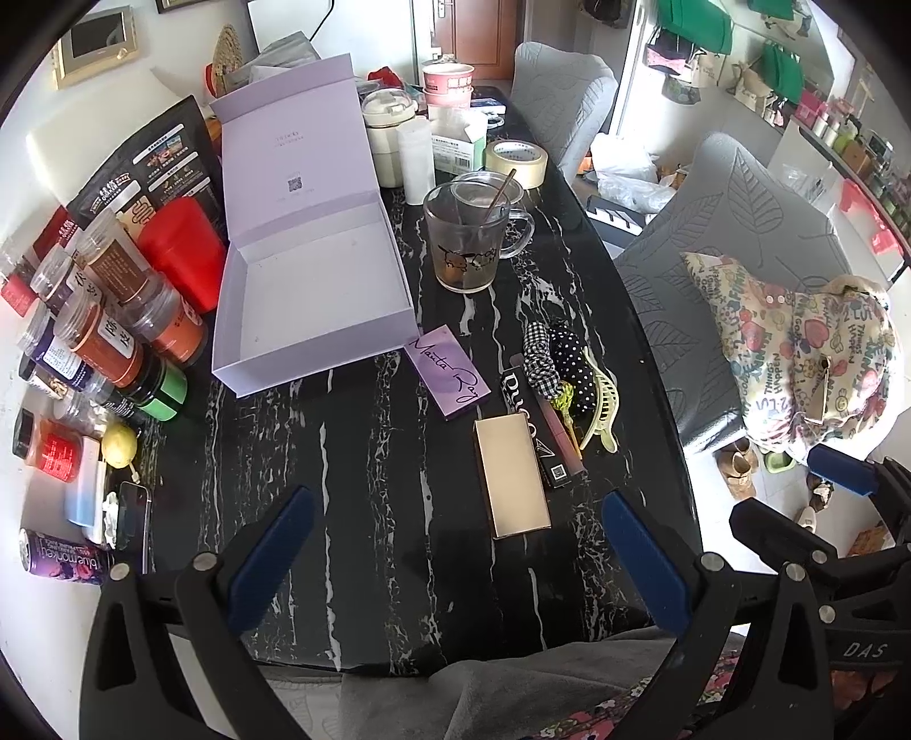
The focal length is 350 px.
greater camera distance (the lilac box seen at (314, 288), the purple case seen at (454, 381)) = lilac box
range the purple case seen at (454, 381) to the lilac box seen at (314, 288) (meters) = 0.224
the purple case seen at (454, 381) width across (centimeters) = 5.0
